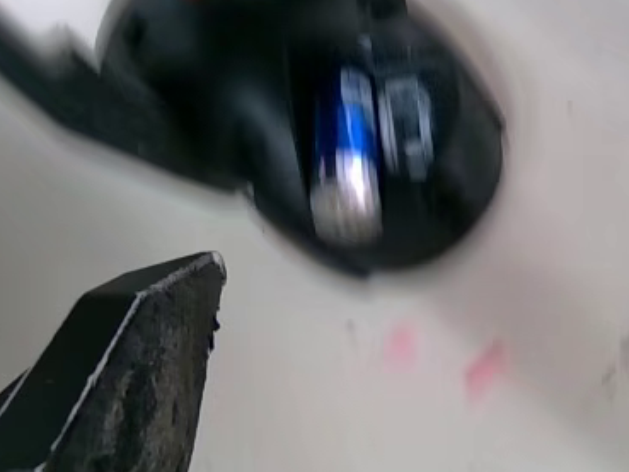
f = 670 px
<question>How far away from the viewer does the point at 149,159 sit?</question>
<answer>15.4 centimetres</answer>
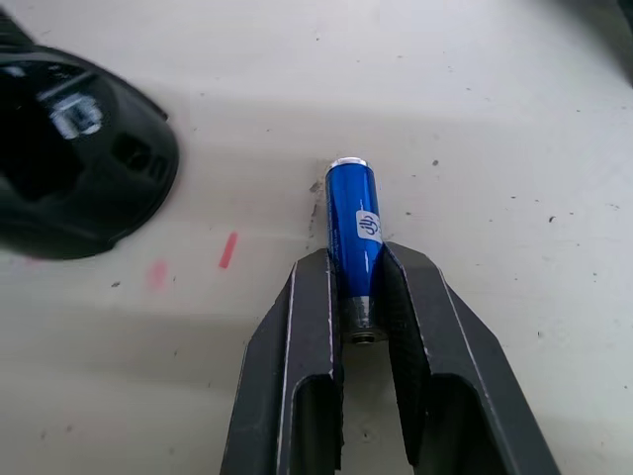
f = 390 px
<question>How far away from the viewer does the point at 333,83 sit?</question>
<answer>13.6 centimetres</answer>
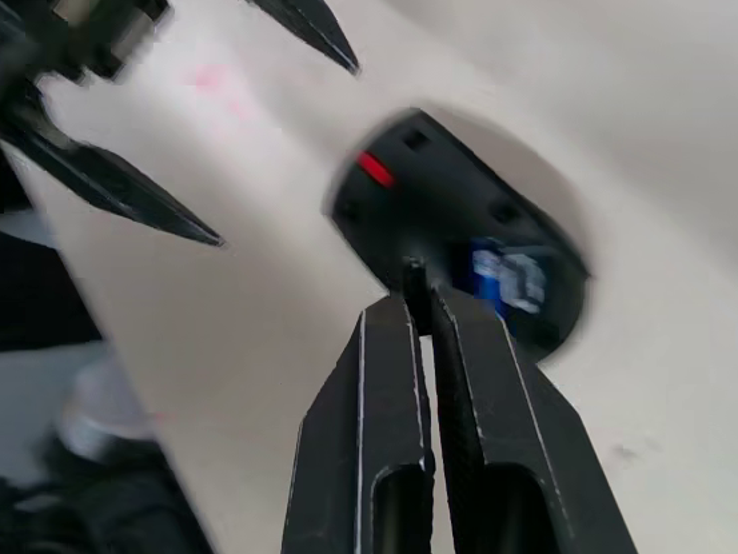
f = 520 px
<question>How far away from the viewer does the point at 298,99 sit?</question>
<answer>24.8 centimetres</answer>
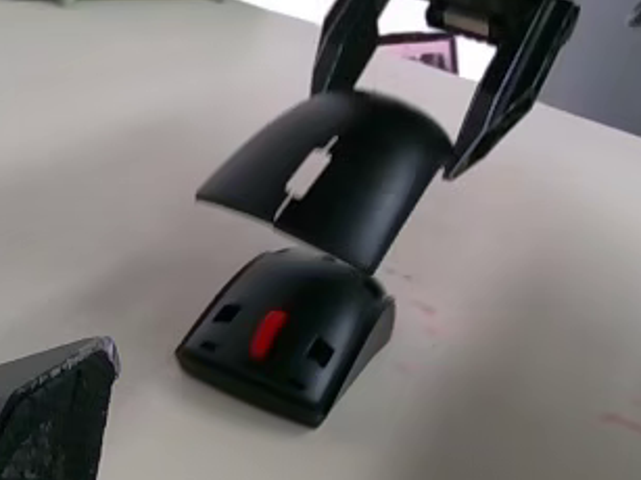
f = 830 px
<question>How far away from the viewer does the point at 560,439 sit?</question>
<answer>28.9 centimetres</answer>
